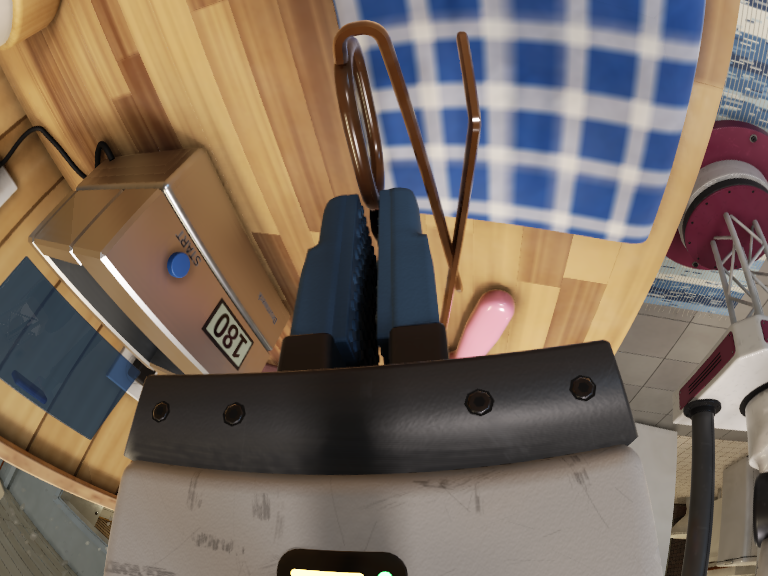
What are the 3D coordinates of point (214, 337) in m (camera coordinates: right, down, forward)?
(-0.137, 0.040, 0.302)

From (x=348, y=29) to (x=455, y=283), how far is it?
0.099 metres

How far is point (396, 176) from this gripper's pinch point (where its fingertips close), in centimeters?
10.0

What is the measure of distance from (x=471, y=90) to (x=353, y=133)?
0.035m

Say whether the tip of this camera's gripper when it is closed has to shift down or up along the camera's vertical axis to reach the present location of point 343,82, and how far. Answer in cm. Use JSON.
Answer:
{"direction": "up", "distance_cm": 3.4}

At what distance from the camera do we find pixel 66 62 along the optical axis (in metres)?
0.226

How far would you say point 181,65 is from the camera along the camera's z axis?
0.209 metres

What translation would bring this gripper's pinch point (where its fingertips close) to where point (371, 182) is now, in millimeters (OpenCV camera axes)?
(-2, -13, -20)

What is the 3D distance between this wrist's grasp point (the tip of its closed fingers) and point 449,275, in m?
0.034

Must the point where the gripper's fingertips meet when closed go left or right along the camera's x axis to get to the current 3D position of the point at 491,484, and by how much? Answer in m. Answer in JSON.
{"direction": "right", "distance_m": 0.017}

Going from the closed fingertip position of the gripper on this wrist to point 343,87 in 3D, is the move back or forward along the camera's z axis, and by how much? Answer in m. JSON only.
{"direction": "back", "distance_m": 0.040}

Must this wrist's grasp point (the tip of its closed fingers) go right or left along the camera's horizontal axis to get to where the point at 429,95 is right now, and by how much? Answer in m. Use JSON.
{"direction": "right", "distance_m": 0.023}

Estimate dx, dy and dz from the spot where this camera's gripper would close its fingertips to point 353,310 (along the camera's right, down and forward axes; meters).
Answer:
(-0.006, 0.022, -0.039)

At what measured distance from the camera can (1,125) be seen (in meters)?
0.270

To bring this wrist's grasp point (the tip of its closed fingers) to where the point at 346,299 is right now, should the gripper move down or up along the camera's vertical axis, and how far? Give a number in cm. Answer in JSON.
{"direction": "down", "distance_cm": 1.9}

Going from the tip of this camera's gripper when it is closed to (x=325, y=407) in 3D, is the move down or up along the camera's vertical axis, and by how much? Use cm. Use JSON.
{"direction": "down", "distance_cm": 3.7}

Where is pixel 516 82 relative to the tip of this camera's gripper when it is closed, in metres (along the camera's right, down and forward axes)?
(0.061, -0.075, 0.026)

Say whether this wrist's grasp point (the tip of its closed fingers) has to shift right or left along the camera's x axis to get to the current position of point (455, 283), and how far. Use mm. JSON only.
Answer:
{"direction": "right", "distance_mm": 29}

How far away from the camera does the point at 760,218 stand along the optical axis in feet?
2.483
